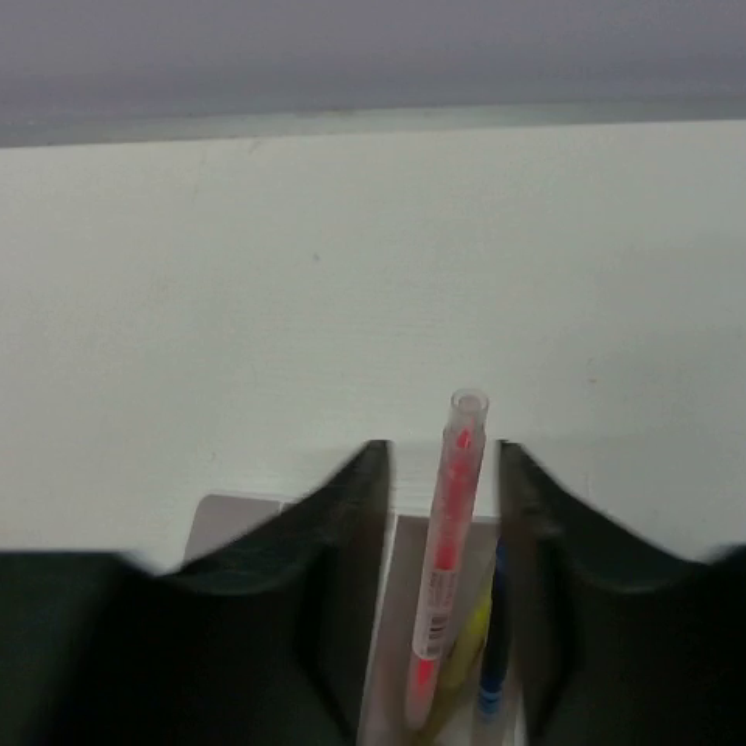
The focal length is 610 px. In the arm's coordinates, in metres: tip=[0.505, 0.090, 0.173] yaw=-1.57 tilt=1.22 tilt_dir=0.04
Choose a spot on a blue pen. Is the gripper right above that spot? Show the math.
Blue pen: pixel (493, 667)
Spot straight below the gripper: (486, 530)
Gap right in the picture ≈ 0.005 m
Gap up in the picture ≈ -0.058 m
Picture right, in the arm's axes = (cos(yaw), sin(yaw)) = (cos(-1.57), sin(-1.57)) = (0.001, -1.000)
Picture up, in the arm's axes = (-sin(yaw), cos(yaw)) = (1.000, 0.001)
Move = gap right × picture right + gap up × picture up = 0.005 × (0.001, -1.000) + (-0.058) × (1.000, 0.001) = (-0.058, -0.005) m
New position = tip + move = (0.505, 0.090) + (-0.058, -0.005) = (0.447, 0.085) m
Distance to move = √((-0.058)² + (-0.005)²) = 0.058 m
Lined up (within 0.02 m)? 0.058 ≥ 0.02, so no
